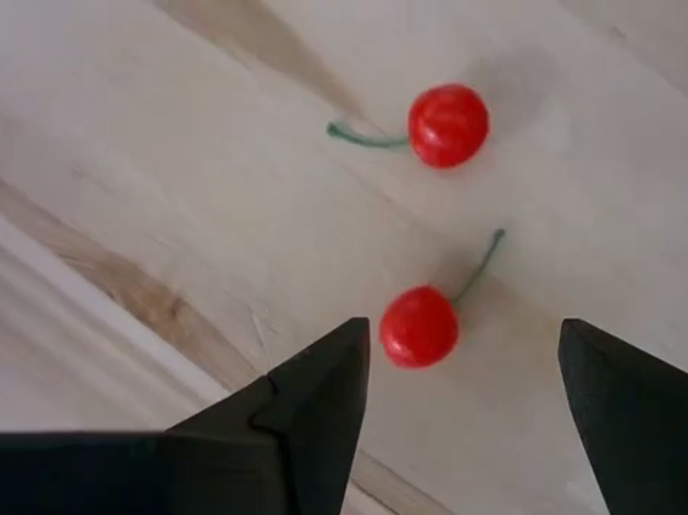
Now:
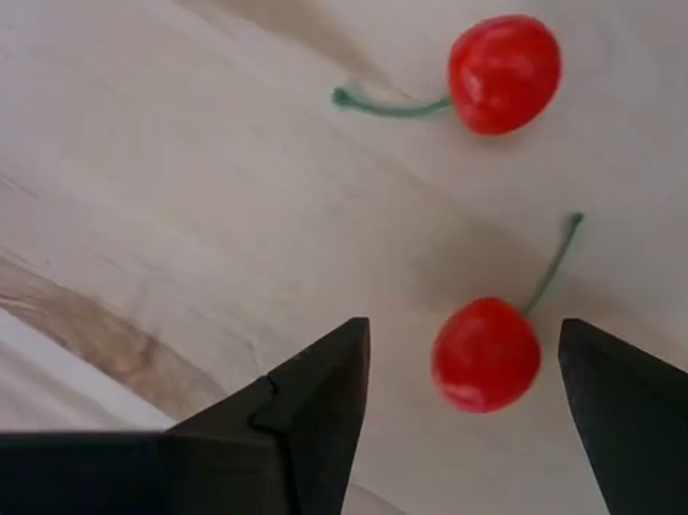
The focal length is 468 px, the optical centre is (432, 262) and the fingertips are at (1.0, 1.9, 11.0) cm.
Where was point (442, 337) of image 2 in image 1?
[387, 312]
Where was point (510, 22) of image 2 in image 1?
[453, 90]
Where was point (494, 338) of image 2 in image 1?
[425, 315]
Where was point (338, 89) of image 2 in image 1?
[330, 123]
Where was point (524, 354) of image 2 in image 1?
[448, 327]
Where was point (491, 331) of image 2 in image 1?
[424, 310]
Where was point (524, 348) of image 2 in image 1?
[448, 323]
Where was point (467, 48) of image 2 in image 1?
[422, 105]
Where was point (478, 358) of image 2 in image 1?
[412, 329]
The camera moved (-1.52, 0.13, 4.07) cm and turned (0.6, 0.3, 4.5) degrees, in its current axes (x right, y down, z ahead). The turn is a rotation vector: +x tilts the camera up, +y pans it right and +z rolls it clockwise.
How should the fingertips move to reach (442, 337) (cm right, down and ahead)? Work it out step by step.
In image 1: (387, 312)
Lens distortion: small
Corrected for the turn = (387, 312) rotated by (-0.6, -0.3, -4.5) degrees = (389, 320)
Disparity in x = 389 - 442 = -53 px
Pixels from centre = 389 - 432 = -43 px
Depth = (focal length * move right - pixels from centre * move ahead) / disparity = (468 * (-1.52) - (-43) * 4.07) / (-53) = (-711.36 - (-175.01)) / (-53) = -536.35 / (-53) = 10.1 cm
Right of the camera = (x - centre x) * depth / focal length = (442 - 432) * 10.1 / 468 = 0.2 cm
Down from the camera = (y - centre y) * depth / focal length = (337 - 262) * 10.1 / 468 = 1.6 cm
From the fingertips = (right, down, depth) - fingertips = (0.2, 1.6, 10.1) - (1.0, 1.9, 11.0) = (-0.8, -0.3, -0.9) cm
Between the fingers? yes
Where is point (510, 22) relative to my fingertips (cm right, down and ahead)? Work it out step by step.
In image 1: (453, 90)
Lens distortion: small
Corrected for the turn = (453, 90) rotated by (-0.6, -0.3, -4.5) degrees = (437, 95)
Disparity in x = 437 - 510 = -73 px
Pixels from centre = 437 - 432 = 5 px
Depth = (focal length * move right - pixels from centre * move ahead) / disparity = (468 * (-1.52) - 5 * 4.07) / (-73) = (-711.36 - 20.35) / (-73) = -731.71 / (-73) = 10.0 cm
Right of the camera = (x - centre x) * depth / focal length = (510 - 432) * 10.0 / 468 = 1.7 cm
Down from the camera = (y - centre y) * depth / focal length = (22 - 262) * 10.0 / 468 = -5.1 cm
From the fingertips = (right, down, depth) - fingertips = (1.7, -5.1, 10.0) - (1.0, 1.9, 11.0) = (0.7, -7.0, -1.0) cm
Between the fingers? no
